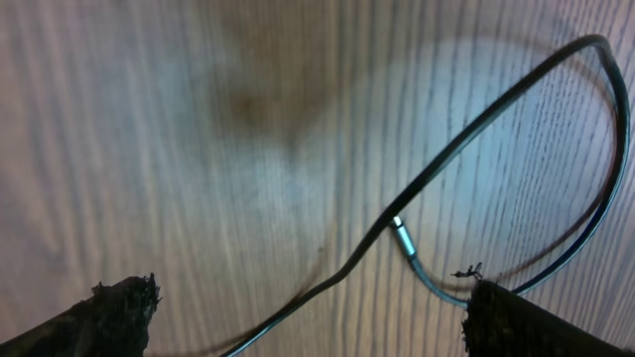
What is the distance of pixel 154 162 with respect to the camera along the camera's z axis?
0.166 meters

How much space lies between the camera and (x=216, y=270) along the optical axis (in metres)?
0.195

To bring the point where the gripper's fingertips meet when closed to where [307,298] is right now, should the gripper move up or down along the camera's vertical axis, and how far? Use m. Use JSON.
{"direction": "down", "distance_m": 0.045}

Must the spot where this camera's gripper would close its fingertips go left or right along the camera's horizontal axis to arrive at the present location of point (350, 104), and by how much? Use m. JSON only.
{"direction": "right", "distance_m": 0.019}

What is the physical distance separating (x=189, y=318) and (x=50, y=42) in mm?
168

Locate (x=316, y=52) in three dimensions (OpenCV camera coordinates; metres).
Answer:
(0.001, -0.061, 0.156)

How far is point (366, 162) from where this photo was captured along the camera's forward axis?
0.180 m

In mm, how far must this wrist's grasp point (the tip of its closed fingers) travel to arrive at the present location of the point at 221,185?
100

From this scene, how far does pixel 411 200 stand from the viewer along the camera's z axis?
193 millimetres

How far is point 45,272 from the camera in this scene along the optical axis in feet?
0.597

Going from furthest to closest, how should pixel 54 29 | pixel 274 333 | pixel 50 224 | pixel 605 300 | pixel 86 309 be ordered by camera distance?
pixel 605 300, pixel 274 333, pixel 50 224, pixel 54 29, pixel 86 309

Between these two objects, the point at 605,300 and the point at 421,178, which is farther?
the point at 605,300

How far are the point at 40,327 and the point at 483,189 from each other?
0.207 metres

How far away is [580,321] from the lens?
25.2 centimetres

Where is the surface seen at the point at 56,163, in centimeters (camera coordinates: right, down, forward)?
(-13.0, -0.7, 16.1)

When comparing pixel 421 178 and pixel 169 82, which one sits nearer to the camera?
pixel 169 82

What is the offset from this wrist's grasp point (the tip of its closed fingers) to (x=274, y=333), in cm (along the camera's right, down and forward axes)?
(-2.7, 7.2, 12.4)

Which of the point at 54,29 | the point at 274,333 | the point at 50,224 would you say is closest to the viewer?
the point at 54,29

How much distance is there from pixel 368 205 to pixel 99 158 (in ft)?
0.479

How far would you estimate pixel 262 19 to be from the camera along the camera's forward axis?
14.8 centimetres

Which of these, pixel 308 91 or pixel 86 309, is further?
pixel 308 91

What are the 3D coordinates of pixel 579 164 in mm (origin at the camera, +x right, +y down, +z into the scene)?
(164, -8, 197)

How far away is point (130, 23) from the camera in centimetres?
14.2

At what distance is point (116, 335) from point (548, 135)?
0.225 m

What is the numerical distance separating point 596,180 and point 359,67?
173mm

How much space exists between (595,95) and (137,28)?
0.244 metres

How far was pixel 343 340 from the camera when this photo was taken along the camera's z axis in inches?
9.00
